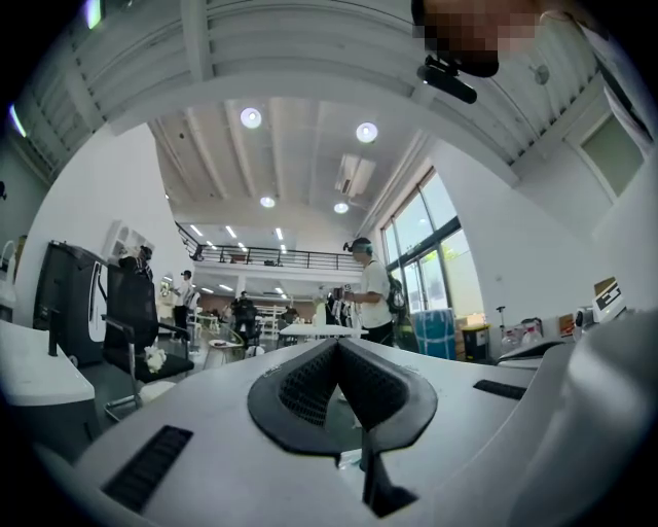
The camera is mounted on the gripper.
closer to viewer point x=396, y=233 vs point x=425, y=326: point x=425, y=326
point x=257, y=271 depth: 5.53 m
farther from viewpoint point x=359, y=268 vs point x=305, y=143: point x=359, y=268
